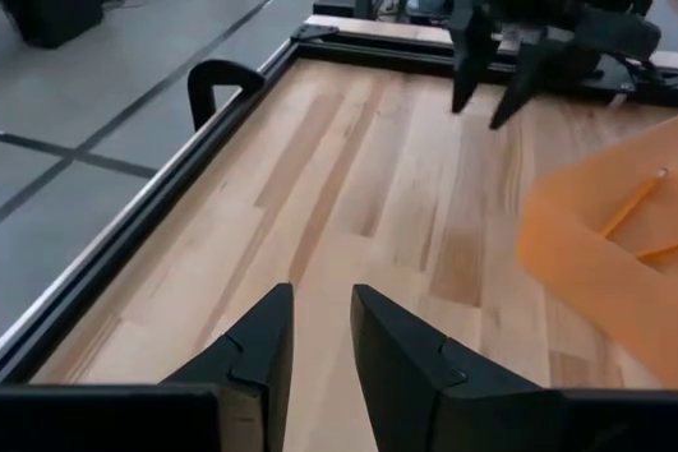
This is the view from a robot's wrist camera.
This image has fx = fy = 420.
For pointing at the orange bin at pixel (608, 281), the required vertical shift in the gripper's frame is down.
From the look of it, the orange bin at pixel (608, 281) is 27 centimetres from the camera.
